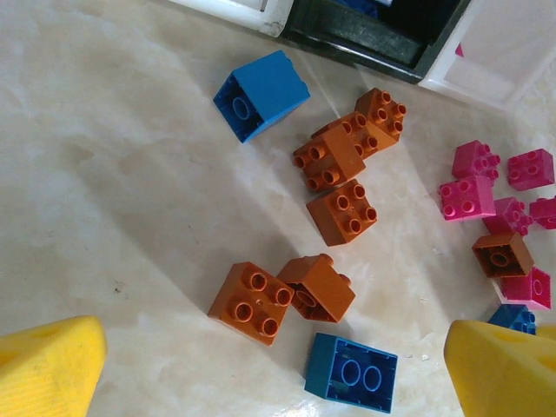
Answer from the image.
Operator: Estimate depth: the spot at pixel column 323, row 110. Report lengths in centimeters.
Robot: 24.4
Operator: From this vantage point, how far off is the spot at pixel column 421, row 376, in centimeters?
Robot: 23.8
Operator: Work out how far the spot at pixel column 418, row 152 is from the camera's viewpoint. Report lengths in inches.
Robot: 11.2
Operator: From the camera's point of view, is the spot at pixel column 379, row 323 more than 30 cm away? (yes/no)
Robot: no
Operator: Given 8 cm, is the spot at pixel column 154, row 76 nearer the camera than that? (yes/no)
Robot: no
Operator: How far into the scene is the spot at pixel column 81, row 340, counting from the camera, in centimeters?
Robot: 8.4
